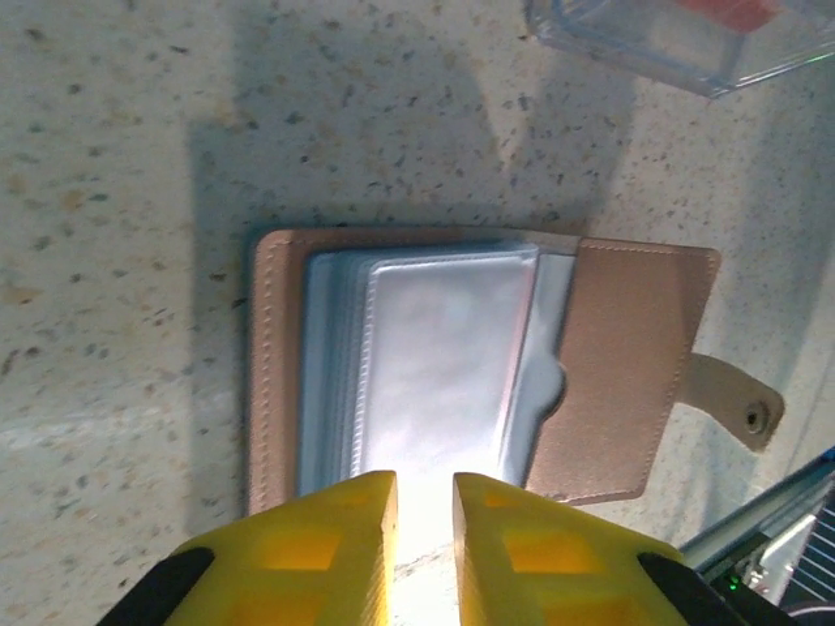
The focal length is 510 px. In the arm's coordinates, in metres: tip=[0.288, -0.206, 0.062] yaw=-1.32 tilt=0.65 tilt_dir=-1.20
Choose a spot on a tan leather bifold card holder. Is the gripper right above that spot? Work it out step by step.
Tan leather bifold card holder: at (639, 294)
Where the gripper would land: (327, 403)
Gap right in the image ≈ 0.110 m
Gap up in the image ≈ 0.008 m
Image right, in the arm's axes = (cos(yaw), sin(yaw)) = (cos(-1.32), sin(-1.32)) = (0.248, -0.969)
Image up, in the arm's axes = (-sin(yaw), cos(yaw)) = (0.969, 0.248)
Move = gap right × image right + gap up × image up = 0.110 × (0.248, -0.969) + 0.008 × (0.969, 0.248) = (0.035, -0.105) m
New position = tip + move = (0.288, -0.206) + (0.035, -0.105) = (0.323, -0.311) m
Length of the move = √(0.035² + (-0.105)²) = 0.111 m
Lined up (within 0.02 m)? 0.111 ≥ 0.02, so no
